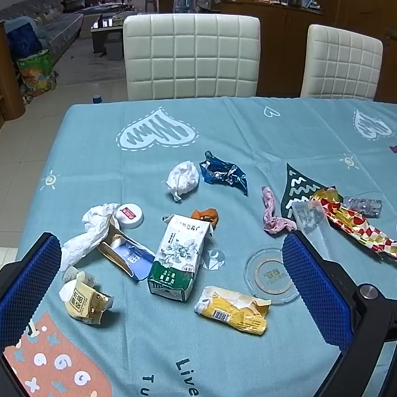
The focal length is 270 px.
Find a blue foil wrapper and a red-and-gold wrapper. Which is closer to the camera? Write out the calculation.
Blue foil wrapper: at (224, 173), depth ≈ 43.4 cm
Red-and-gold wrapper: at (362, 229), depth ≈ 34.9 cm
Comparison: 34.9 < 43.4
Answer: red-and-gold wrapper
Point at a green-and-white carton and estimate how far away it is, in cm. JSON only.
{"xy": [179, 258], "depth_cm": 30.5}
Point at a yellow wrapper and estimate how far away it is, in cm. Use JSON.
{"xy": [233, 309], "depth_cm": 26.5}
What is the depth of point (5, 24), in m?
2.034
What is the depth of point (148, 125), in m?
0.579
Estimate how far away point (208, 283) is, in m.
0.313
